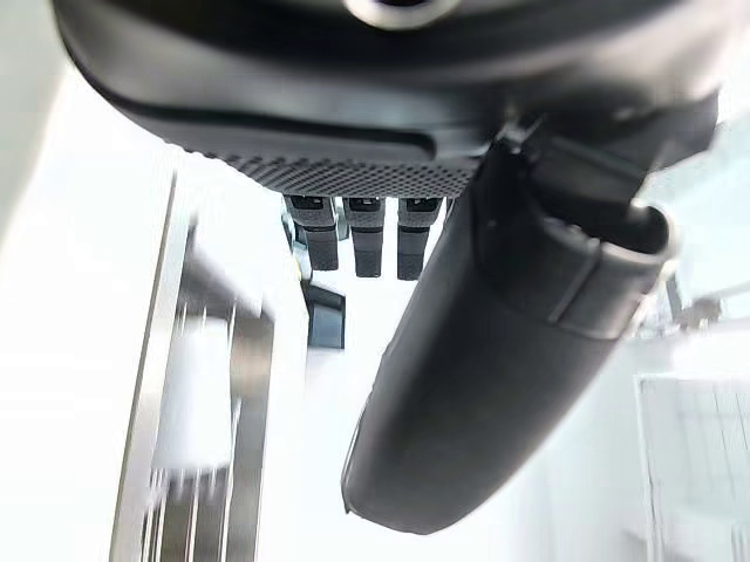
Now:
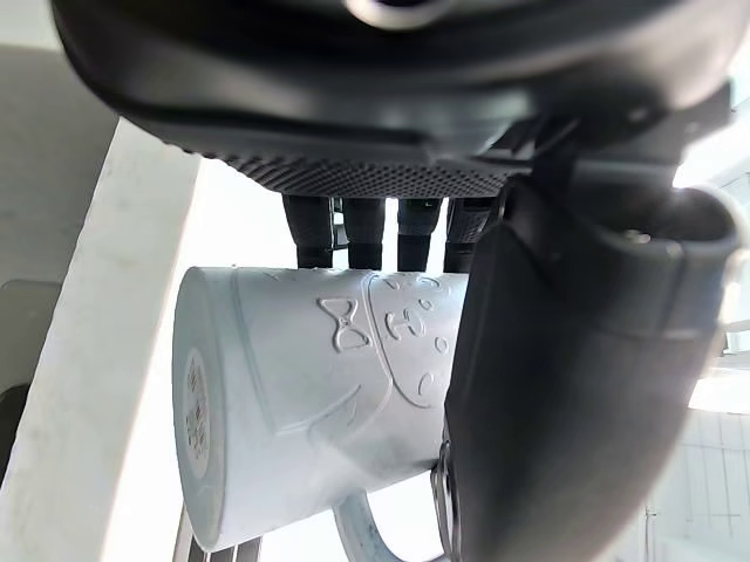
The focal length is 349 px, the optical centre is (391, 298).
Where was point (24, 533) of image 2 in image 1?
out of view
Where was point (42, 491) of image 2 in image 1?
out of view
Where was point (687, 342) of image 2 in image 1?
moved
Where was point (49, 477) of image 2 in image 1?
out of view
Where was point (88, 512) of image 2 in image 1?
out of view
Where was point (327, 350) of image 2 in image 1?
out of view
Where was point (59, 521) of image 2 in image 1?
out of view
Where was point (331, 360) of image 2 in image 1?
out of view
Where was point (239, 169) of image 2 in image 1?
on the gripper
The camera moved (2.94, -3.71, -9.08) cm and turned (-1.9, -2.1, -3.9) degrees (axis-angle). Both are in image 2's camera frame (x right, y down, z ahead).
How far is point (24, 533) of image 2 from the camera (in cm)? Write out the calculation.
Same point in image 1: out of view, so can't triangulate
Depth ≈ 15.6 cm
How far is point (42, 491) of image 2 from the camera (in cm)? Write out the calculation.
Same point in image 1: out of view, so can't triangulate
Depth ≈ 16.2 cm
